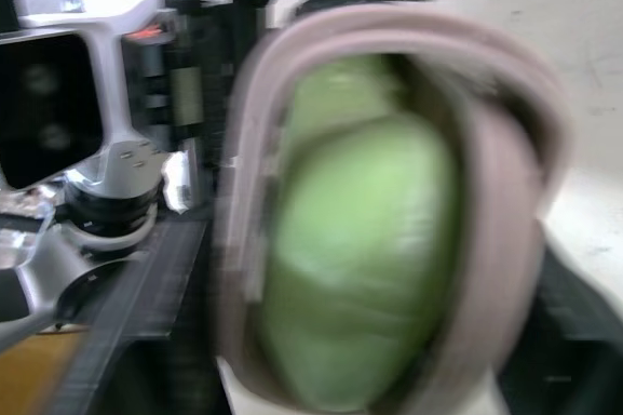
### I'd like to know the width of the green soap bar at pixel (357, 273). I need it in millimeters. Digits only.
25

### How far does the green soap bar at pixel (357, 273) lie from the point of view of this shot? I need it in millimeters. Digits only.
58

